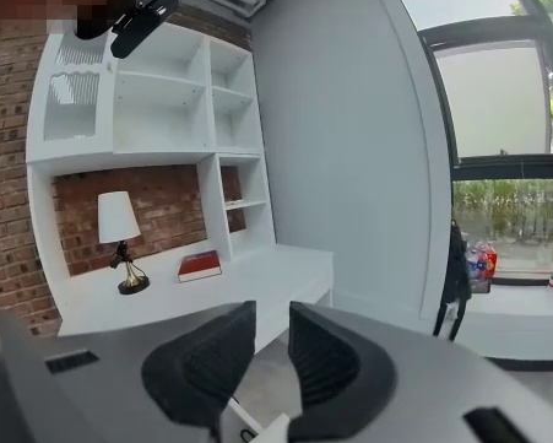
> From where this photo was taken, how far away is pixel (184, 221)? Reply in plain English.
Around 97.5 cm.
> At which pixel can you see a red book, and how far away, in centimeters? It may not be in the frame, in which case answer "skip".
(200, 263), 77.2 cm
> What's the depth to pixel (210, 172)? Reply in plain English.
Approximately 82.9 cm.
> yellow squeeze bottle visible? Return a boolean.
false
